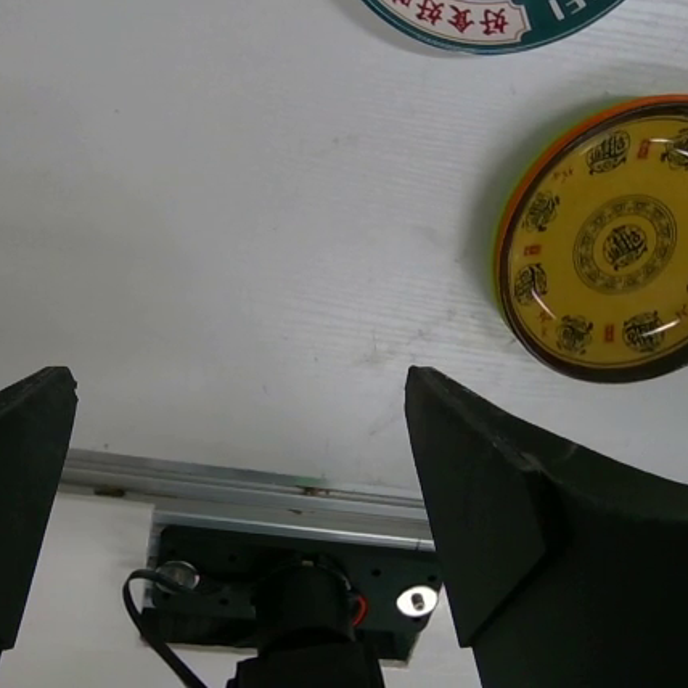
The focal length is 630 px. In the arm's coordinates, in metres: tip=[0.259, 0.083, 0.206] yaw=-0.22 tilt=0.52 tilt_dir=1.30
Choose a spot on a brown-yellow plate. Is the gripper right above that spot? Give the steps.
Brown-yellow plate: pixel (632, 258)
Going straight down, the gripper lands at: (238, 207)
Error right in the image: about 0.208 m
Error up in the image: about -0.026 m
Image right, in the arm's axes = (cos(yaw), sin(yaw)) = (cos(-0.22), sin(-0.22)) = (0.976, -0.218)
Image up, in the arm's axes = (-sin(yaw), cos(yaw)) = (0.218, 0.976)
Move = error right * image right + error up * image up = 0.208 * (0.976, -0.218) + (-0.026) * (0.218, 0.976) = (0.197, -0.071) m
New position = tip + move = (0.259, 0.083) + (0.197, -0.071) = (0.456, 0.012) m
Length of the move = sqrt(0.197^2 + (-0.071)^2) = 0.209 m
Lined up (within 0.02 m)? 0.209 >= 0.02, so no
